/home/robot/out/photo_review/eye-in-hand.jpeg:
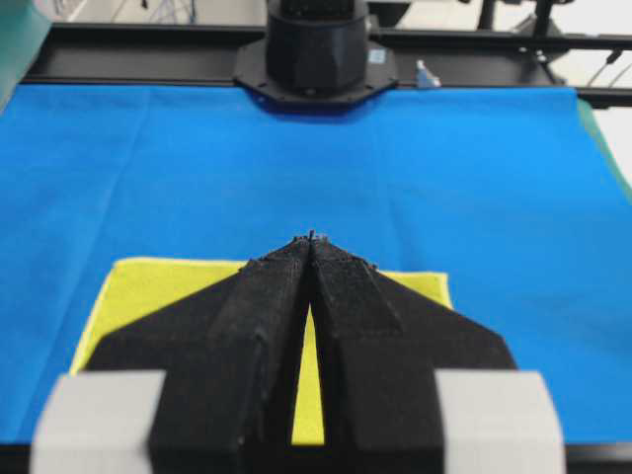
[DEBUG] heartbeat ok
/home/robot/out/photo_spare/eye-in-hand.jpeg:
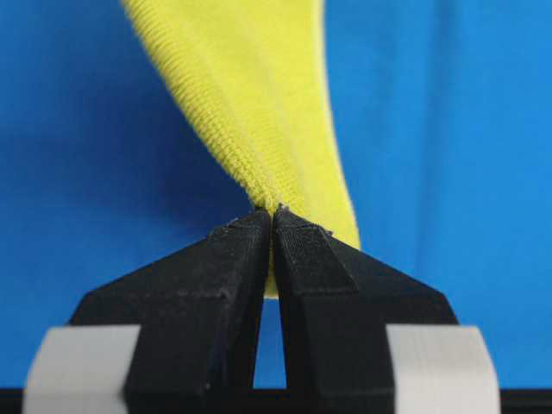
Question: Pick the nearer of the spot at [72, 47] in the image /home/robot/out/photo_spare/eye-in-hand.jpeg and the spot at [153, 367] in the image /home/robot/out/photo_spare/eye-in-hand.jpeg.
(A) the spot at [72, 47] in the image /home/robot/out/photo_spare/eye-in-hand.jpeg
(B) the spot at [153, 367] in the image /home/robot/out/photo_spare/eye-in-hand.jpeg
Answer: B

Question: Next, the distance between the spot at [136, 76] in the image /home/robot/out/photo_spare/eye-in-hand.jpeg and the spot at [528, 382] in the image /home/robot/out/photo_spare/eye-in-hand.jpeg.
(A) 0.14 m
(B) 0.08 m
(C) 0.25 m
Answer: C

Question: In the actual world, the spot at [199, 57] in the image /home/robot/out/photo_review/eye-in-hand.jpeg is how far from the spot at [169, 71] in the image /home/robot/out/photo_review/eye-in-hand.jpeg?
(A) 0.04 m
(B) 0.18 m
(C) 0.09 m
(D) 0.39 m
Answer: A

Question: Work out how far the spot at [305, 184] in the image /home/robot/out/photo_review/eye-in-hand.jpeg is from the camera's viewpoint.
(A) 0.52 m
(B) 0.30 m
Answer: A

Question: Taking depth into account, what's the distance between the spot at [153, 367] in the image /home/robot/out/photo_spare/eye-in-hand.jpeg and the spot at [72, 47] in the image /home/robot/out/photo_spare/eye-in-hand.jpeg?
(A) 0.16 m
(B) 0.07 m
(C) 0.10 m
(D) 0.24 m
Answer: D

